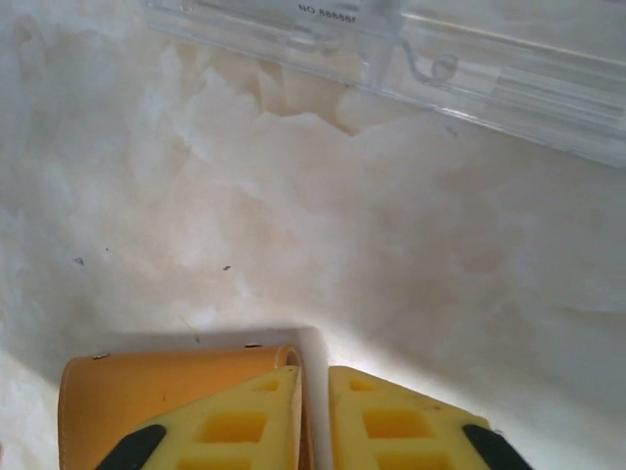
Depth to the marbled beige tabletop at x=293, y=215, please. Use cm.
Approx. 13.3 centimetres

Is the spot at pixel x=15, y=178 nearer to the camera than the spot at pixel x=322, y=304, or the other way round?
The spot at pixel x=322, y=304

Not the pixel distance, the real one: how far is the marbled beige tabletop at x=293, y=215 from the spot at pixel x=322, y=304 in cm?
Approx. 3.2 centimetres

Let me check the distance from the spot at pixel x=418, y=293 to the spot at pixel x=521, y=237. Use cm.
Approx. 3.3 centimetres

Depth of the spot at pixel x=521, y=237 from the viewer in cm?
Approx. 10.8 centimetres

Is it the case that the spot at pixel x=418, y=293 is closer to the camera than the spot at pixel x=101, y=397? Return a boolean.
True

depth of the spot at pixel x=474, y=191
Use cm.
Approx. 11.2 centimetres

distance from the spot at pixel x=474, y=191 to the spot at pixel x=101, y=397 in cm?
Approx. 15.1 centimetres

